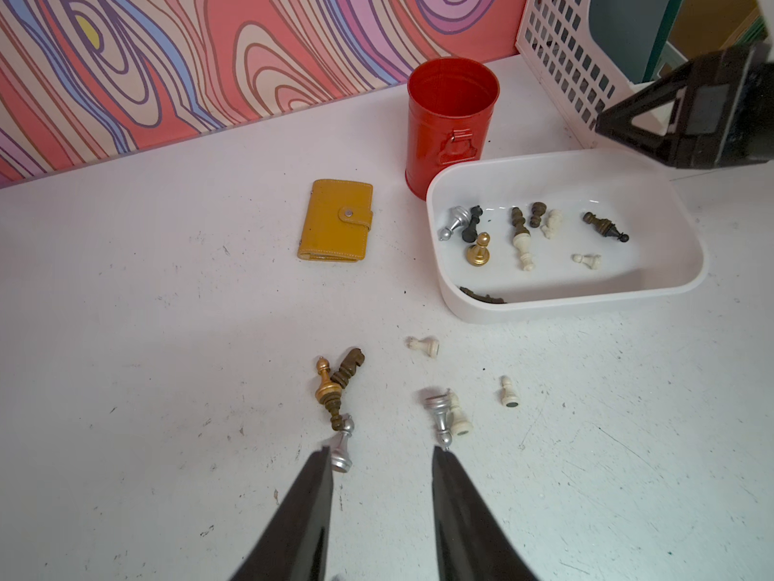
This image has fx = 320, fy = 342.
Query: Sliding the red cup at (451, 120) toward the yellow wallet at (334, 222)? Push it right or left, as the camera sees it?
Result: left
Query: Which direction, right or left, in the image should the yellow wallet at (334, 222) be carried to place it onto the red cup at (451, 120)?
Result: right
